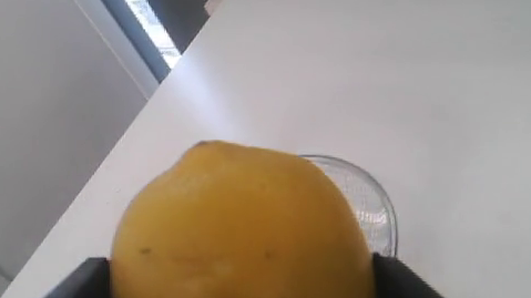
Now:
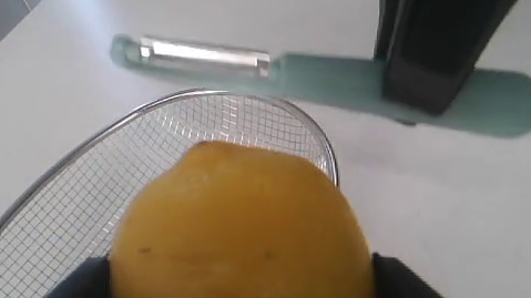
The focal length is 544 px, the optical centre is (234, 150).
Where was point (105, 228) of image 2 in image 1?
hidden
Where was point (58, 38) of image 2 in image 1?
[171, 128]
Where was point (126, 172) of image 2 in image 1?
hidden
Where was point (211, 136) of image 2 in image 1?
hidden
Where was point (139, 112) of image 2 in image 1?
hidden
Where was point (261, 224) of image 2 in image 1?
moved
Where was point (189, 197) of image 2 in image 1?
moved
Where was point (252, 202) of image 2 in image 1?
moved
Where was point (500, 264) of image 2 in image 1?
out of view
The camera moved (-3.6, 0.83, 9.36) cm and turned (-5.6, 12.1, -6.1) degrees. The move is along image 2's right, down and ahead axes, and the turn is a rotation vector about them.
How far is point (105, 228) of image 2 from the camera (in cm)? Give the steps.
Match in image 1: hidden, so can't triangulate
Estimated depth ~ 41.0 cm
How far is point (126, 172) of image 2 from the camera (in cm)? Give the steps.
Match in image 1: hidden, so can't triangulate
Estimated depth ~ 40.8 cm
